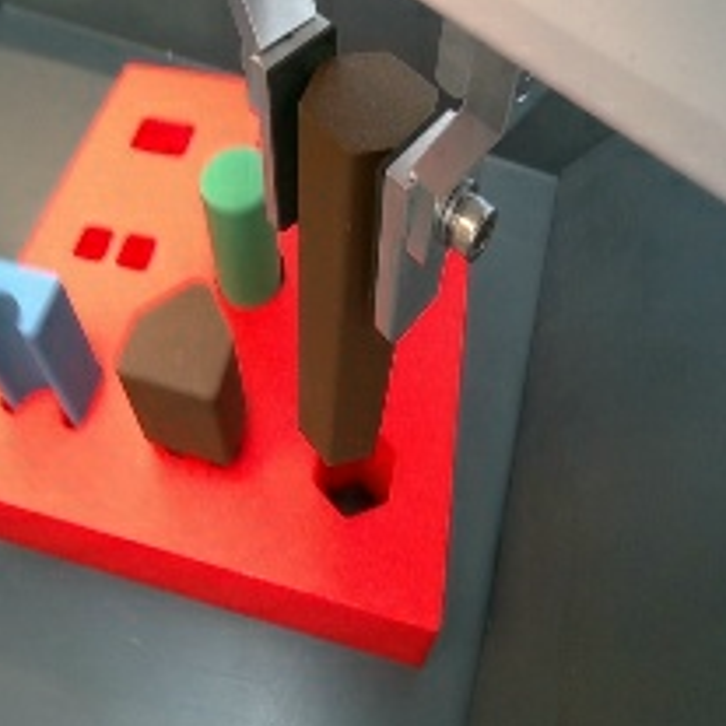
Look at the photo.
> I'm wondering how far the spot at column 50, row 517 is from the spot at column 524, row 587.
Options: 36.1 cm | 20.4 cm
20.4 cm
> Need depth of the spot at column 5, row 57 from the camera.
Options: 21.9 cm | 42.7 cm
42.7 cm
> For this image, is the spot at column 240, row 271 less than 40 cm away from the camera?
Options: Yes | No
Yes
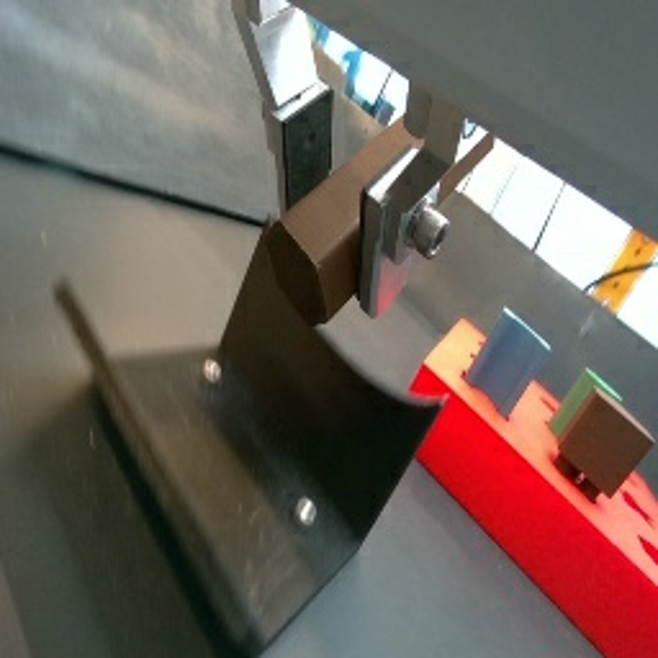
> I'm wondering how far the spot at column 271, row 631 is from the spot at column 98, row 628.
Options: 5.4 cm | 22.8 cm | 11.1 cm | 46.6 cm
5.4 cm
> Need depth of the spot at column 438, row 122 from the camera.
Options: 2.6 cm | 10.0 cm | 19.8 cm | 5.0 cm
10.0 cm
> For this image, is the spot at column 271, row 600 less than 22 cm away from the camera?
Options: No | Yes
Yes
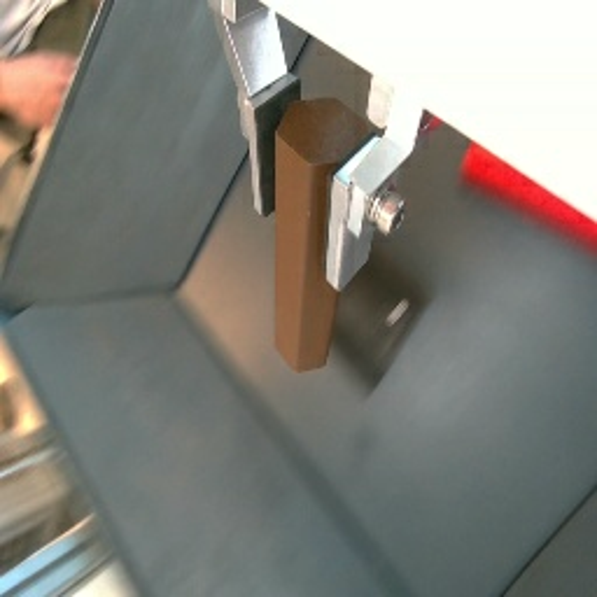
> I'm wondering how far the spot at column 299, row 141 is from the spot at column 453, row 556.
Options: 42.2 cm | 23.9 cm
42.2 cm
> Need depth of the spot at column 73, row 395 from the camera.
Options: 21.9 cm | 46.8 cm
46.8 cm
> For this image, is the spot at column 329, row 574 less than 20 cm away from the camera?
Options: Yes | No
No
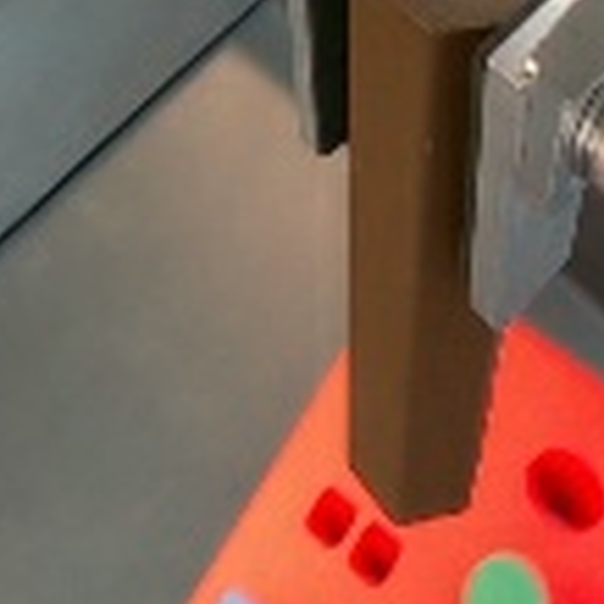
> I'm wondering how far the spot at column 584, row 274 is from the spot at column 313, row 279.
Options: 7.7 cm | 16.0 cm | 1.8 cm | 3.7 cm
16.0 cm
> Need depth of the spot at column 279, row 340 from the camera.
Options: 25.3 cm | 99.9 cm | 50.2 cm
50.2 cm
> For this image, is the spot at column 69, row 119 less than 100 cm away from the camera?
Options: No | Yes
Yes
